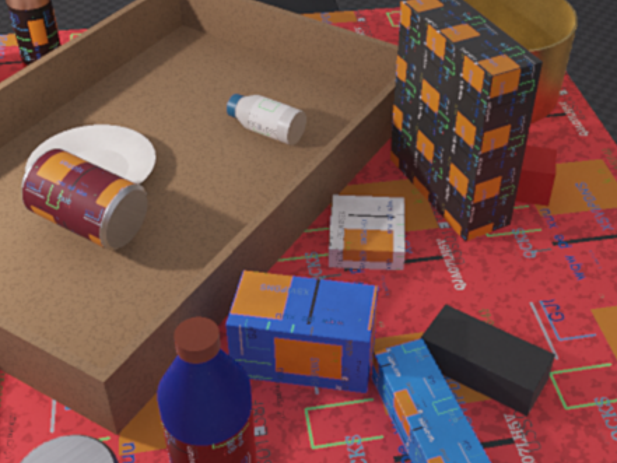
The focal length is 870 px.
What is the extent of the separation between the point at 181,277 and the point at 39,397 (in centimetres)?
18.4

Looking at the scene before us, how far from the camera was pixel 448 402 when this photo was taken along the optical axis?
2.465 ft

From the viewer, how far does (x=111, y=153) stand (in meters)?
1.063

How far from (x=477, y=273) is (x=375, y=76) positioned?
0.355m

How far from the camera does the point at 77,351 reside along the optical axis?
844mm

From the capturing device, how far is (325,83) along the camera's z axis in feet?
3.876

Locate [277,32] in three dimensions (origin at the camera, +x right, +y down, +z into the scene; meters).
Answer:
(-0.042, -0.274, 1.202)

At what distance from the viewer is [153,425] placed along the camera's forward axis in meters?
0.785

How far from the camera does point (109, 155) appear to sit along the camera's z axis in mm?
1059

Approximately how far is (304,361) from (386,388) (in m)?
0.078

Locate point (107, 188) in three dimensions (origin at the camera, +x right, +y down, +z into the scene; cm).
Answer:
(-20.3, -4.4, 89.3)

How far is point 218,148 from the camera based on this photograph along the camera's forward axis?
107.5 cm

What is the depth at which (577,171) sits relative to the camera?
3.426ft

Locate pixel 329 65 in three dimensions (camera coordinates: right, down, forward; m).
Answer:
(0.028, -0.227, 1.186)

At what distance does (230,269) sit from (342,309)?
0.128 m

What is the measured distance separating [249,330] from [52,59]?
51.4 cm

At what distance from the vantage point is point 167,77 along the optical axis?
3.910 feet
